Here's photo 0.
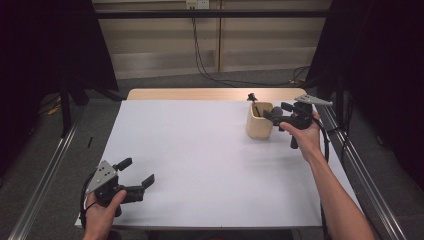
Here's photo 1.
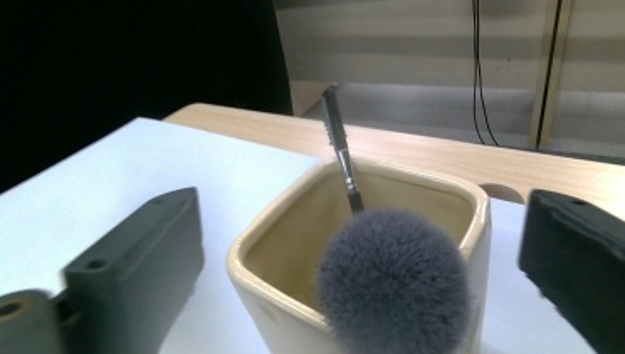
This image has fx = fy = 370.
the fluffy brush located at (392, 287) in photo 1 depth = 7cm
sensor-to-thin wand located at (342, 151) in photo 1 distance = 17cm
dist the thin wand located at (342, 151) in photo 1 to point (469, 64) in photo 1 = 131cm
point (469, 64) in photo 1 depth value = 129cm
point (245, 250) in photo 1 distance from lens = 14cm
